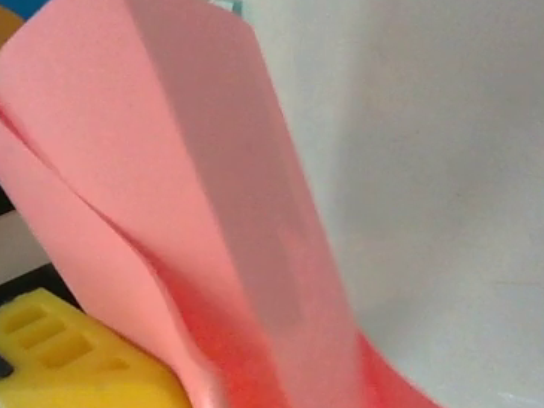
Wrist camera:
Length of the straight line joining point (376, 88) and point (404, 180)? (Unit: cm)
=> I get 5.7 cm.
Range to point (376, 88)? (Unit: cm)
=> 33.4 cm or so.
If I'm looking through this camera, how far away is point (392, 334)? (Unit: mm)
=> 341 mm, roughly.
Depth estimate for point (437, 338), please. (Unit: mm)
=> It's 299 mm away.
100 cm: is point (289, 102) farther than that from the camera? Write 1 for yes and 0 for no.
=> 0
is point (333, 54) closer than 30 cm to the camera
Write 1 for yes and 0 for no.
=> 0
